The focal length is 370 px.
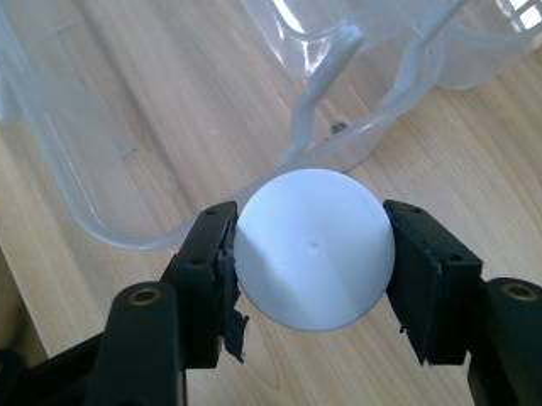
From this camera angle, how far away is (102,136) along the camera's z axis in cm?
27.5

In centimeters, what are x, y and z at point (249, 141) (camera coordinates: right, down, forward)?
(-1.5, -4.5, 27.0)

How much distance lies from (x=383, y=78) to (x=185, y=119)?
6.05 inches

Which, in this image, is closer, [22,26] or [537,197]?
[537,197]

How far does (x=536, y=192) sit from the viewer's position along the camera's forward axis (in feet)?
0.846

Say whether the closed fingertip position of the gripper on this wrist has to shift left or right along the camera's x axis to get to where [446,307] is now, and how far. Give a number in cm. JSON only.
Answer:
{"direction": "right", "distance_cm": 2.2}

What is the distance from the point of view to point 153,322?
0.060 m

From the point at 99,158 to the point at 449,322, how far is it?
26.2 cm

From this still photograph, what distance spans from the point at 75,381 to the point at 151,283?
0.020 m

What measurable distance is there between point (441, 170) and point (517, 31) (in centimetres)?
13.7

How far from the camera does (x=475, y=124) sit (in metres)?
0.270

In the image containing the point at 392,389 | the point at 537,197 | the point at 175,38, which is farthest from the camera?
the point at 175,38

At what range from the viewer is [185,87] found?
0.923ft

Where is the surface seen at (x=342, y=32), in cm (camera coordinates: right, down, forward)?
(2.4, -5.7, 12.3)

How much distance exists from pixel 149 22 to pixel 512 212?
0.310 m

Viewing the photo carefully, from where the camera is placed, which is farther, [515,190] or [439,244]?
[515,190]

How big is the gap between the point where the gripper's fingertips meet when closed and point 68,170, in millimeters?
123

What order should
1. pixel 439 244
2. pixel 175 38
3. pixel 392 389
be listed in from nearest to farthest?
pixel 439 244 → pixel 392 389 → pixel 175 38

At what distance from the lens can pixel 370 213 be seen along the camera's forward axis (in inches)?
3.45

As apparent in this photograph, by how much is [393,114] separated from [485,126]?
0.141 metres

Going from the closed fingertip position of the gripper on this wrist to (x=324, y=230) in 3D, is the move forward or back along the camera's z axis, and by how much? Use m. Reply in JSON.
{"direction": "back", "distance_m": 0.026}

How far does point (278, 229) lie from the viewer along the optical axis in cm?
8.7

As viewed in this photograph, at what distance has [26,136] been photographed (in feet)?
0.910

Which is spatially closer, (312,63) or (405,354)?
(405,354)

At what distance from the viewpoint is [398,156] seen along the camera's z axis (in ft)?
0.872

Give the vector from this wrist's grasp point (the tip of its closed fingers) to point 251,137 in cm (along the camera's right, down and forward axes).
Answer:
(-2.6, -5.4, 15.9)

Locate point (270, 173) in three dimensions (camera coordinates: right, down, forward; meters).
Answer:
(0.000, -0.021, 0.264)
